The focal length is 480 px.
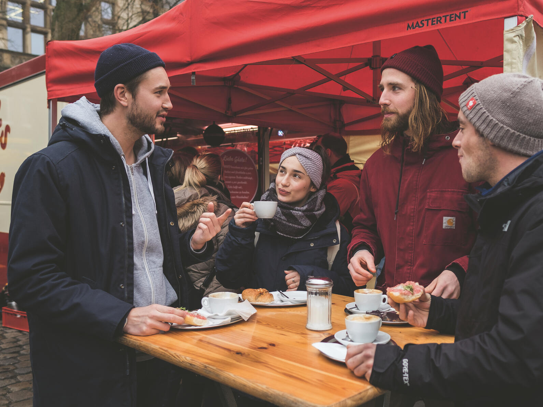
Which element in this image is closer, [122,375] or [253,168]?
[122,375]

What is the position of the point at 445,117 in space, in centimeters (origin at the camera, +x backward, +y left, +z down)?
(-255, -92, -46)

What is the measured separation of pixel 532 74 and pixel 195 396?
295 cm

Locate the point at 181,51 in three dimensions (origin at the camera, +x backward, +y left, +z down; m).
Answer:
(-3.29, 0.60, -1.02)

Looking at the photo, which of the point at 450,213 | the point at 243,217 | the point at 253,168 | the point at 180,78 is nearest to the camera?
the point at 450,213

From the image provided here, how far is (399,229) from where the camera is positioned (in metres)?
2.50

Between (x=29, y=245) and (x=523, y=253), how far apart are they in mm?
1593

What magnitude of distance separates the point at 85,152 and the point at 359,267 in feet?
4.44

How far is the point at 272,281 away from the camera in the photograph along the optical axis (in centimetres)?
291

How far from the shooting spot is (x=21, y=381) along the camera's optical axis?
474cm

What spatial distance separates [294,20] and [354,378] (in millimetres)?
1977

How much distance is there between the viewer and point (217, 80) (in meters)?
5.27

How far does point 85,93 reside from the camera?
13.4ft

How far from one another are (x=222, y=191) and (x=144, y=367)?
76.1 inches

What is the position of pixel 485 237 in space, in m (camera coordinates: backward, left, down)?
(-1.49, -0.67, 0.11)

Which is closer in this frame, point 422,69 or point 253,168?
point 422,69

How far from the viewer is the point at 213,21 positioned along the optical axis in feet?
10.0

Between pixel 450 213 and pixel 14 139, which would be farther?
pixel 14 139

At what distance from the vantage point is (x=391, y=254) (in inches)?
100

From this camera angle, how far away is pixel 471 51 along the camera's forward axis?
185 inches

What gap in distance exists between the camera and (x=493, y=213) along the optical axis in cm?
143

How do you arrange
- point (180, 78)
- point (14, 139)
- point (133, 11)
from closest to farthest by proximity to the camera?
1. point (180, 78)
2. point (14, 139)
3. point (133, 11)

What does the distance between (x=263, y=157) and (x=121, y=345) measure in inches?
238
